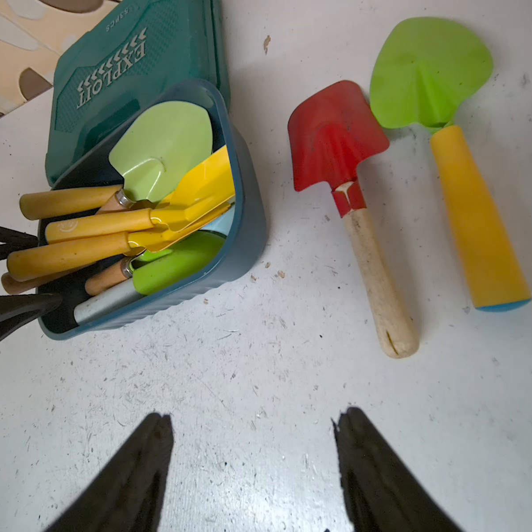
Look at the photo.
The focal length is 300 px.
> How far apart are the yellow handle seen at (x=495, y=279) and the brown wooden handle seen at (x=395, y=329) in real space, point to point (centimeters)? Number only.
5.6
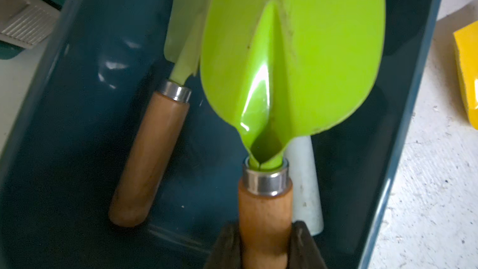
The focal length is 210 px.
> How far apart are the pale handle seen at (x=264, y=213) and the bright green shovel seen at (x=296, y=27) in real space, point to point (centimeters)? Number only.
6.2
